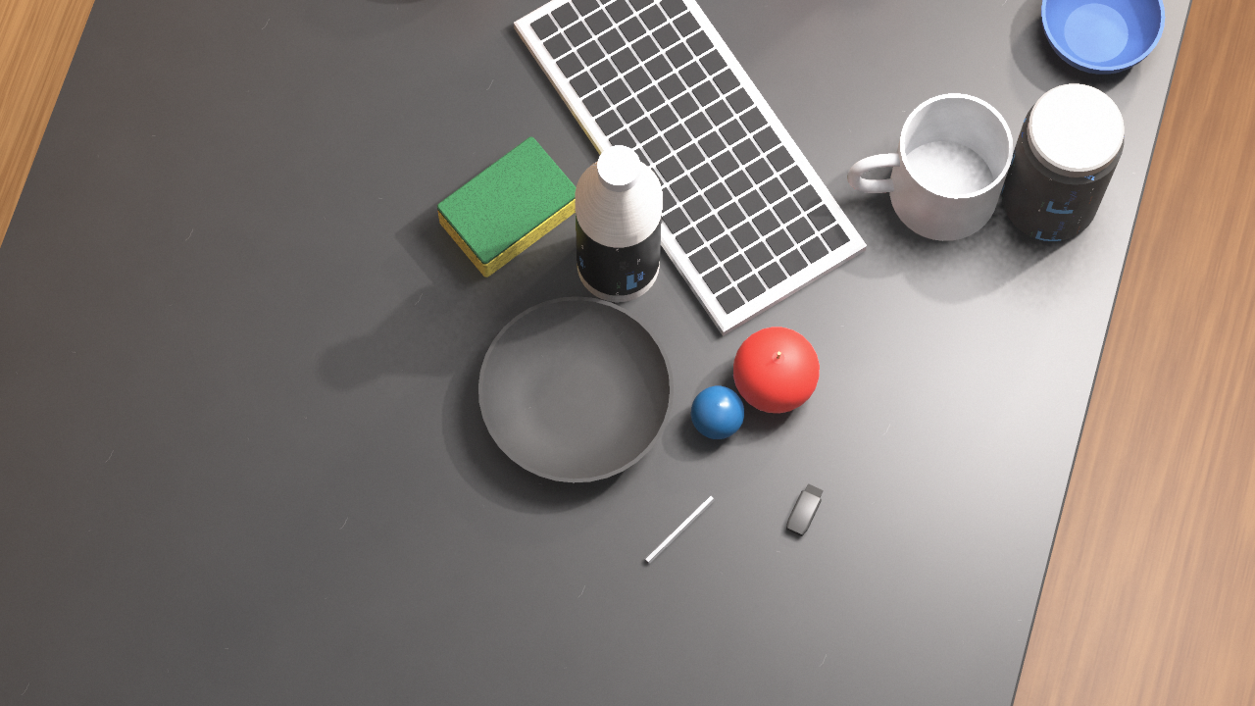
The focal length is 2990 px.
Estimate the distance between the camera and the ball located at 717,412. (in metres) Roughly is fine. About 2.2 m from the camera.
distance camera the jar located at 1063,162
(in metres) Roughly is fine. Estimated at 2.2 m.
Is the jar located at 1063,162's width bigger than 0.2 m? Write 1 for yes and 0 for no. 0
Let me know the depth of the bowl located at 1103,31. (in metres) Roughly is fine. 2.3 m, roughly.
